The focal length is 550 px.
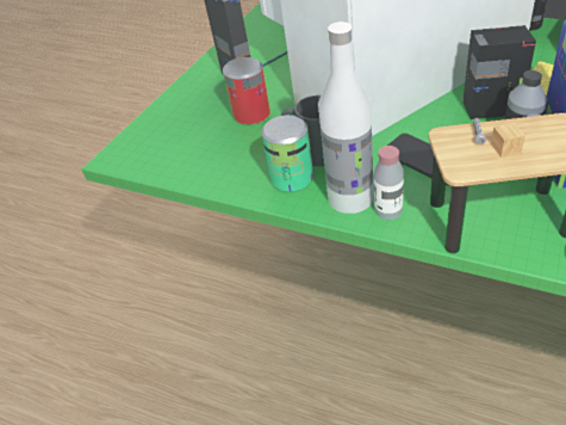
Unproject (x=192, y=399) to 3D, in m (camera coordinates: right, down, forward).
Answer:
(-0.242, 0.510, 1.565)

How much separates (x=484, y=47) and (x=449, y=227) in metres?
0.358

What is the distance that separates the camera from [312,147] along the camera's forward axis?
3.115 feet

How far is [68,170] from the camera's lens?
7.790ft

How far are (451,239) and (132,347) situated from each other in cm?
121.3

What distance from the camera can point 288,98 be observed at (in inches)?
44.98

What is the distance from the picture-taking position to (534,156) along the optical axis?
27.97 inches

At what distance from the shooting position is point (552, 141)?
2.388ft

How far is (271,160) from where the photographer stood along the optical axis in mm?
902

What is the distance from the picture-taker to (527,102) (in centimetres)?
85.9

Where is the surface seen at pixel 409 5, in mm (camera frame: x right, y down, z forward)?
(211, -346, 894)

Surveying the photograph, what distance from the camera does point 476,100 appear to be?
987 mm

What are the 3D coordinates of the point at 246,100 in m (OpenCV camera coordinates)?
(-0.067, -0.209, 1.048)

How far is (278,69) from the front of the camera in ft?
4.030
